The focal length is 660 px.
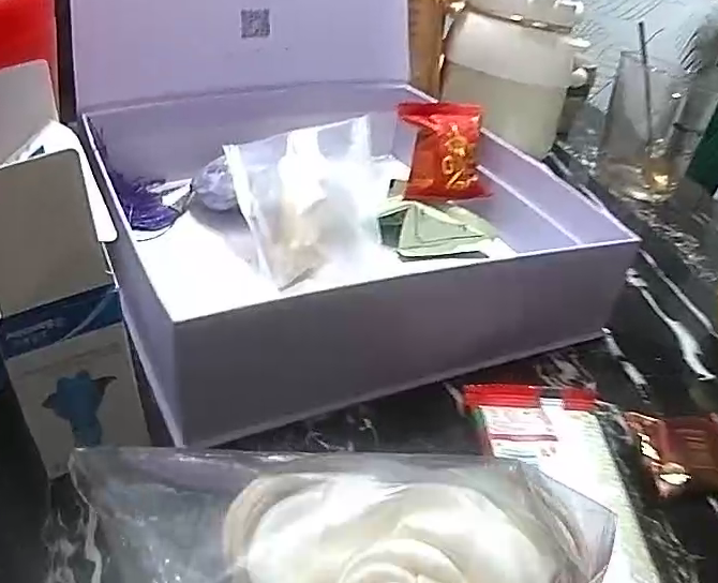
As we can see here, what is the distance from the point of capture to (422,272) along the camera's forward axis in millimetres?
241

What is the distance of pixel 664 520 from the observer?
0.746 feet

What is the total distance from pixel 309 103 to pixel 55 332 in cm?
27.9

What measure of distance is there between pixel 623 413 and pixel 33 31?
31.2 cm

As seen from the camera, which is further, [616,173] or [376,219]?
[616,173]

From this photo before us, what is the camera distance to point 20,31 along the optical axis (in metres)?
0.238

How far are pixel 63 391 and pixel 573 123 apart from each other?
0.579 metres

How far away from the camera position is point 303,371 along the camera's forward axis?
9.32 inches

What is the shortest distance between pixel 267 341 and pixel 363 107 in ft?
0.872

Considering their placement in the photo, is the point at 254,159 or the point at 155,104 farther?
the point at 155,104

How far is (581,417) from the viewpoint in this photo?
0.847 ft

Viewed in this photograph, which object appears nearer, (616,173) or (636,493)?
(636,493)

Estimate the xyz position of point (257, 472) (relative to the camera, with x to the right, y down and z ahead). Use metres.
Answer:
(-0.019, 0.033, 0.118)

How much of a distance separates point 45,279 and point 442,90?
1.209 feet

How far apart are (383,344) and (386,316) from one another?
0.041ft

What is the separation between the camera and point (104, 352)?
198 mm

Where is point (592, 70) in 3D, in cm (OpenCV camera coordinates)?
(21.1, -21.7, 57.0)

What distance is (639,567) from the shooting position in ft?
0.653

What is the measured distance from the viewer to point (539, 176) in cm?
35.5

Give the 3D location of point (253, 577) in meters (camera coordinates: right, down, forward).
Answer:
(-0.018, 0.046, 0.100)

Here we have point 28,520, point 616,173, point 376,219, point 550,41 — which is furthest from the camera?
point 616,173

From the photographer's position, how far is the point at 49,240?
0.552ft

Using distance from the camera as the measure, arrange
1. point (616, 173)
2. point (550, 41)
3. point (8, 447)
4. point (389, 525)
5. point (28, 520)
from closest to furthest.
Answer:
1. point (389, 525)
2. point (28, 520)
3. point (8, 447)
4. point (550, 41)
5. point (616, 173)
